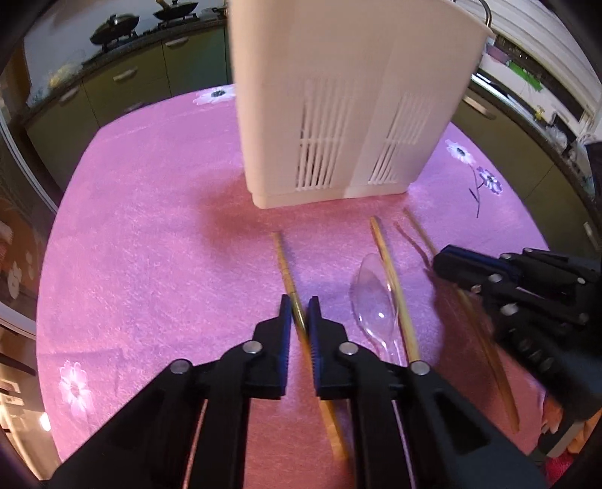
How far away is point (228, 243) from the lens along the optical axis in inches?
5.74

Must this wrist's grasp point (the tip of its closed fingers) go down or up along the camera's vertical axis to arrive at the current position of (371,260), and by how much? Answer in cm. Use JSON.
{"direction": "up", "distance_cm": 2.6}

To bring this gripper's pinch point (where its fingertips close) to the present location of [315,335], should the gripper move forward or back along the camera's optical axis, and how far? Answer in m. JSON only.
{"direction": "back", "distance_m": 0.041}

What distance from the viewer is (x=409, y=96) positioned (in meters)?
0.094

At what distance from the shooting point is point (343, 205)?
0.169 m

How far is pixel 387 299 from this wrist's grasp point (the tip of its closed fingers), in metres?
0.056

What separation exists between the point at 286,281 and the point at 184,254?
0.228ft

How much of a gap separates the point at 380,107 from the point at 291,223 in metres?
0.094

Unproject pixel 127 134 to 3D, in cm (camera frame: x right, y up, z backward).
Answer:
(-22.3, 14.8, -21.3)

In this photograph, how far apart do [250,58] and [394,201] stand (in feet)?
0.498

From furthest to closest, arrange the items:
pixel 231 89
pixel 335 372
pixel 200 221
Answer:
pixel 231 89, pixel 200 221, pixel 335 372

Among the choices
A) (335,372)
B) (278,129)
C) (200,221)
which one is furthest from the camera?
(200,221)

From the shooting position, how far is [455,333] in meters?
0.124

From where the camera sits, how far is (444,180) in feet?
0.665

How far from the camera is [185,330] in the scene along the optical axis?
0.116 metres

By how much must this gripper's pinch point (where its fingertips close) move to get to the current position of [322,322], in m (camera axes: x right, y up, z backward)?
(0.011, 0.002, 0.033)

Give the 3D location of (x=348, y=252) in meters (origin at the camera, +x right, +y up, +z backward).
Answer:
(0.033, -0.003, -0.150)

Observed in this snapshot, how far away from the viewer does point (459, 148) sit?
0.250 m

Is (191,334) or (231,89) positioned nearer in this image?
(191,334)

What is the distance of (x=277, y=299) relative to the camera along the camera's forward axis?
0.429 feet

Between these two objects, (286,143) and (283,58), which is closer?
(283,58)

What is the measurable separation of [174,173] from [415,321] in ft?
0.723

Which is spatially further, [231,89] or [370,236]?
[231,89]

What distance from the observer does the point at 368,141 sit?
0.121m

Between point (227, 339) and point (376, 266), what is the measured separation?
4.02 inches

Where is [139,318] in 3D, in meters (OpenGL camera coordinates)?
(-0.099, -0.044, -0.115)

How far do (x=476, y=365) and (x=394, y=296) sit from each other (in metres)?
0.087
